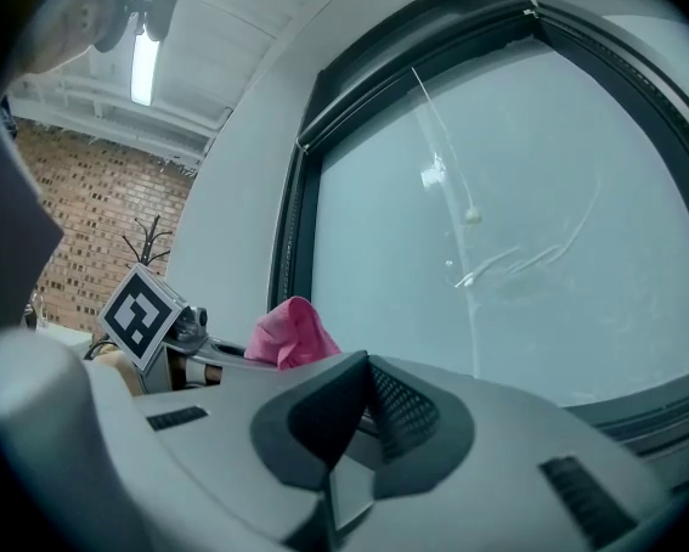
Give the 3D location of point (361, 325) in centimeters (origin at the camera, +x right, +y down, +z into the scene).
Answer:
(3.4, 10.0, 36.5)

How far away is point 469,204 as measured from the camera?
9.29 inches

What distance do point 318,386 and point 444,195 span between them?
32.6cm

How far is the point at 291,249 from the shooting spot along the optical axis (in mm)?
494

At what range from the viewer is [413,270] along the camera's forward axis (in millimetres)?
297

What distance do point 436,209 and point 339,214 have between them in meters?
0.265

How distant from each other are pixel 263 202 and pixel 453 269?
1.818ft

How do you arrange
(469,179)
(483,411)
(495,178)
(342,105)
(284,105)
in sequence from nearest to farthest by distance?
(483,411), (495,178), (469,179), (342,105), (284,105)

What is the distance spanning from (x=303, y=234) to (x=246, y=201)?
0.672 ft

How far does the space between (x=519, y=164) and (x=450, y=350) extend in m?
0.304

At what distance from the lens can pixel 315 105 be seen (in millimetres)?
656

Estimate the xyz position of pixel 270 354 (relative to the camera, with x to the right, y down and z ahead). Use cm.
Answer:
(-7.5, 7.9, 17.5)

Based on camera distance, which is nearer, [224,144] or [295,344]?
[295,344]

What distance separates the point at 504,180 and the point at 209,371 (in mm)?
431

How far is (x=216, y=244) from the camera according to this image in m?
0.437

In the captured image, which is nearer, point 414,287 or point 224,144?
point 414,287

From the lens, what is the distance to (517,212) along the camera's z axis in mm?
183

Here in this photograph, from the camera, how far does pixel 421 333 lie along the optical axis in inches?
10.68

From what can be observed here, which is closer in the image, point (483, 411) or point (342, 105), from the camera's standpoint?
point (483, 411)

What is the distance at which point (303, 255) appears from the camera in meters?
0.514

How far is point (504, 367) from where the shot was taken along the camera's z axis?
0.569ft

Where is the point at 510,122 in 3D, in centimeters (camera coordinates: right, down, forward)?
(28.0, -26.2, 17.6)

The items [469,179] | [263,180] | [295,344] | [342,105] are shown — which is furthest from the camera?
[263,180]
